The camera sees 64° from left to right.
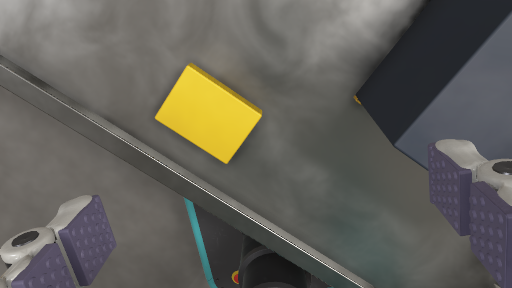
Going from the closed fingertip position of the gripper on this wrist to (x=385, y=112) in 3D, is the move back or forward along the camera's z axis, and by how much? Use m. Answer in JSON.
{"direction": "forward", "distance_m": 0.147}

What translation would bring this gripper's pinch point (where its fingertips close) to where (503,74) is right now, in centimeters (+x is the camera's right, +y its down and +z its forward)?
(14.1, -5.9, 9.0)

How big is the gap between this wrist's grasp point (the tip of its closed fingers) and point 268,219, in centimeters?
28.7

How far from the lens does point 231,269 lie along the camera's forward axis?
120.8cm

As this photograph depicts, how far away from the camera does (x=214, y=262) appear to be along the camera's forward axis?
1.20m

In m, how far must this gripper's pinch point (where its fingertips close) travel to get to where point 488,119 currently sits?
0.17

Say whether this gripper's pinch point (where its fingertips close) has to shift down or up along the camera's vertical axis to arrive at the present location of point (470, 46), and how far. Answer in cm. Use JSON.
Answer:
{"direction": "up", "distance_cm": 7.7}

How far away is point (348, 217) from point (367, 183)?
0.139 feet

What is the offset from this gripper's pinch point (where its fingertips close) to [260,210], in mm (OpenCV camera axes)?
(2, 50, 277)

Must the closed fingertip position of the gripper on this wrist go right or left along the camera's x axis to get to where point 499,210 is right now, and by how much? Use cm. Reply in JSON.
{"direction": "right", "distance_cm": 5.5}

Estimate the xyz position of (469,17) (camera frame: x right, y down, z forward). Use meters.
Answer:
(0.138, -0.082, 0.266)

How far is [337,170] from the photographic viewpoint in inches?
15.99

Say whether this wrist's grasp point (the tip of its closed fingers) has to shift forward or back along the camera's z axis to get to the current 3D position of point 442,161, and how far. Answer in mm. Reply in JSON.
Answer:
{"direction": "back", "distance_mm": 22}

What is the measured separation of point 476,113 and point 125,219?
1.36 meters

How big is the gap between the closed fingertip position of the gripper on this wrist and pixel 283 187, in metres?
0.27

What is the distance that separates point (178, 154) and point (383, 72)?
0.675 feet

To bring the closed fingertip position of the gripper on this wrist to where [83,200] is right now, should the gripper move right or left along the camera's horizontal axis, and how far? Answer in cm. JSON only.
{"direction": "left", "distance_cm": 6.3}

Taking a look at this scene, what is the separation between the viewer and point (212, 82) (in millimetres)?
362

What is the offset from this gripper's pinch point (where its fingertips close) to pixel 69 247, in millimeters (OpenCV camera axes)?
(-61, 14, -18)

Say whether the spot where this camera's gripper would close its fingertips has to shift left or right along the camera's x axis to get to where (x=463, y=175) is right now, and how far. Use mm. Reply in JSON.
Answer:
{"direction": "right", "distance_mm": 57}
